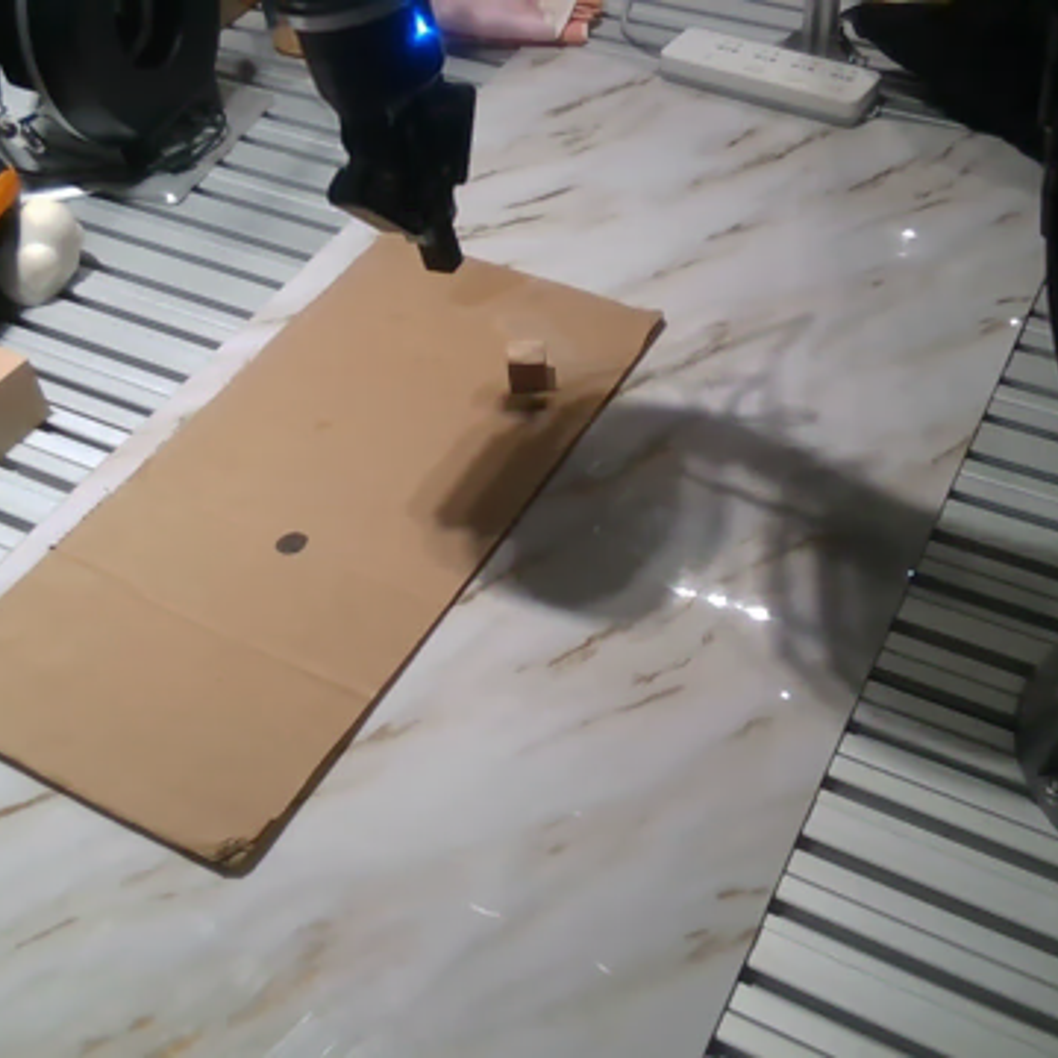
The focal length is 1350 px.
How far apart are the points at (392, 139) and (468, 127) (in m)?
0.074
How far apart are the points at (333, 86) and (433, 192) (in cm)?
10.4
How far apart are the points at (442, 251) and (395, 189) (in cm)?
4.9
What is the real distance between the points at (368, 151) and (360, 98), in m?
0.030
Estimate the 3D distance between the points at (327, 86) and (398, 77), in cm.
4.1
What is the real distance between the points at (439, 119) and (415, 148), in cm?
2.7
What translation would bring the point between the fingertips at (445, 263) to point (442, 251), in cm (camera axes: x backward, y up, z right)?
2.2, 0.3, 0.1
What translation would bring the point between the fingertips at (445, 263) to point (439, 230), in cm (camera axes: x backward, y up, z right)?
3.0, 1.4, 0.0
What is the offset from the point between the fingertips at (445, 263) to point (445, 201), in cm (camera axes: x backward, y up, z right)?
3.2, 3.1, 0.4
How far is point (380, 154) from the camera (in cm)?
75.4
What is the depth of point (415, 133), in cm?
76.4
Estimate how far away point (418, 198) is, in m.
0.789
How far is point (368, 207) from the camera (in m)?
0.753
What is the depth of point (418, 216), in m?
0.801
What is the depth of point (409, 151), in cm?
76.4
